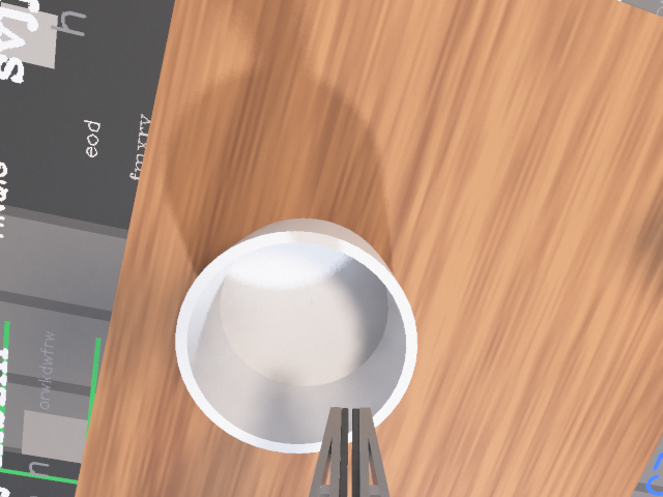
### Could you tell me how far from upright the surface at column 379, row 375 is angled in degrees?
4

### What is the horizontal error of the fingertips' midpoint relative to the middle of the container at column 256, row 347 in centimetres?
1.9

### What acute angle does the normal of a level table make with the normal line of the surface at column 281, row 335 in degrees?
0

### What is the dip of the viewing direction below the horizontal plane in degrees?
76

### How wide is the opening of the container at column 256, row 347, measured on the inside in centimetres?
7.6

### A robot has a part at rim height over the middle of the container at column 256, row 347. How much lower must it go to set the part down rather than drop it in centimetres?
3.7

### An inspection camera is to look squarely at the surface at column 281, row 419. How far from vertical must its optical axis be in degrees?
87

